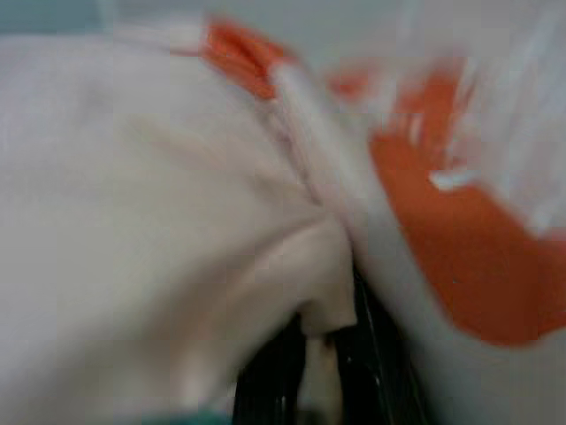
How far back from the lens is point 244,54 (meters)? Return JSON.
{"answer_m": 0.112}
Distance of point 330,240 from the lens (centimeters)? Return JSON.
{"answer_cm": 7.0}
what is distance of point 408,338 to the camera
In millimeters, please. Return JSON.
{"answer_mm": 72}
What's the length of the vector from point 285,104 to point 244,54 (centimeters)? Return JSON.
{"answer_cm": 3.0}
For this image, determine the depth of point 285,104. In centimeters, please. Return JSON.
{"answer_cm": 9.4}
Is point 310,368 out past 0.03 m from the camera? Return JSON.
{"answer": true}
